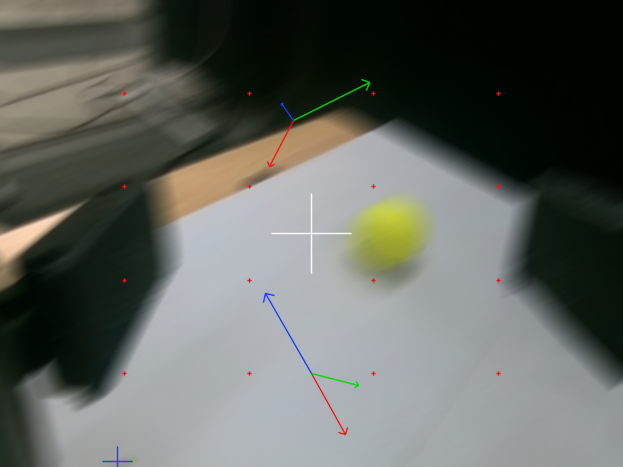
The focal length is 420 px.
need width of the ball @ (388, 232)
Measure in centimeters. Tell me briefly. Roughly 6.5 centimeters.
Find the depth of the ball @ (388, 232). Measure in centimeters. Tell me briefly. Around 39.3 centimeters.
